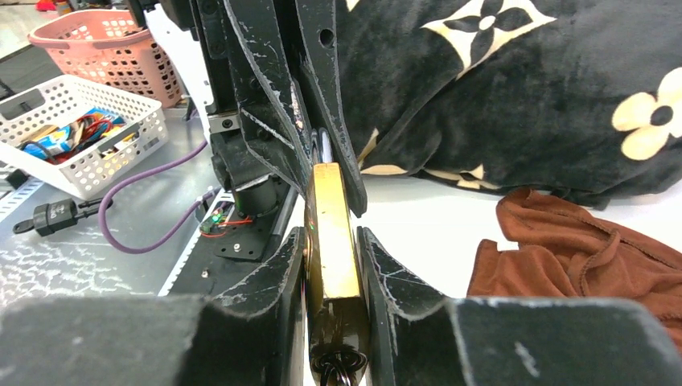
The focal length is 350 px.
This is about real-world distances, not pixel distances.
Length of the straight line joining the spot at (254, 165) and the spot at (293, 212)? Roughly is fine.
The spot at (254, 165) and the spot at (293, 212) sit about 0.12 m from each other.
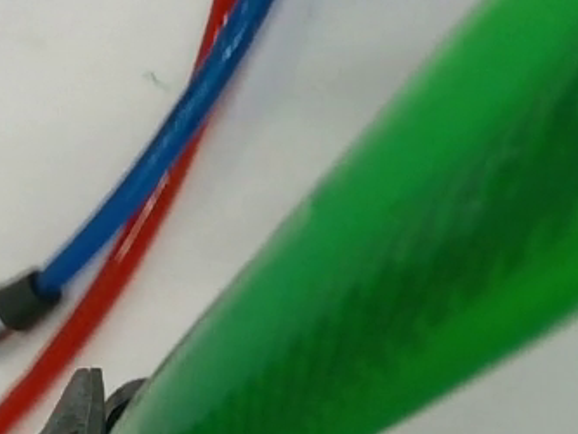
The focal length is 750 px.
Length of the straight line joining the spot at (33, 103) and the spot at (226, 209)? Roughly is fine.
The spot at (33, 103) and the spot at (226, 209) sit about 0.13 m from each other.
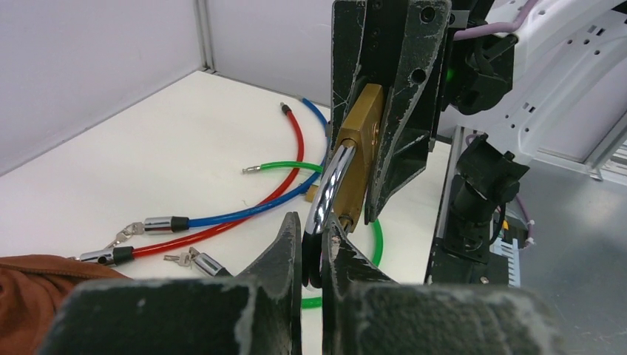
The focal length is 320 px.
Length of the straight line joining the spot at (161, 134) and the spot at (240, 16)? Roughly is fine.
The spot at (161, 134) and the spot at (240, 16) sit about 0.39 m from each other.
